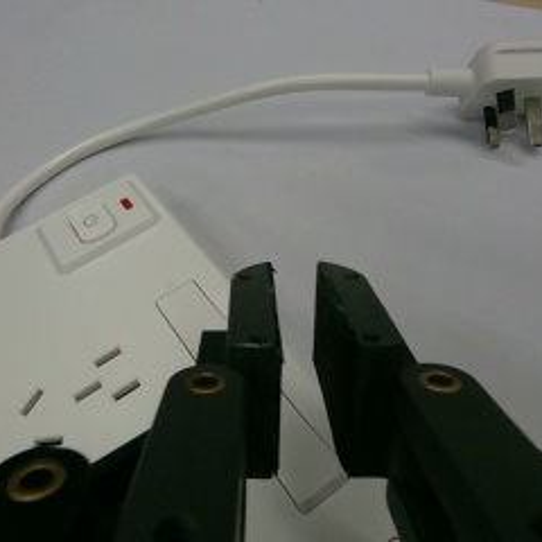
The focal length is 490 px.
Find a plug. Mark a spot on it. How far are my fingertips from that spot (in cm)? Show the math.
Where the fingertips would meet: pixel (291, 299), depth: about 11.2 cm
Plug: pixel (513, 80), depth: about 18.6 cm
Forward = object depth - fingertip depth = 18.6 - 11.2 = 7.4 cm
Right of the fingertips: about 9.1 cm
Down from the fingertips: about -7.9 cm
Straight-line distance = sqrt(forward^2 + right^2 + down^2) = sqrt(7.4^2 + 9.1^2 + (-7.9)^2) = 14.1 cm
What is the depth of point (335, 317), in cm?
8.8
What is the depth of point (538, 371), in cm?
14.5
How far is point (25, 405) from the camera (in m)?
0.13
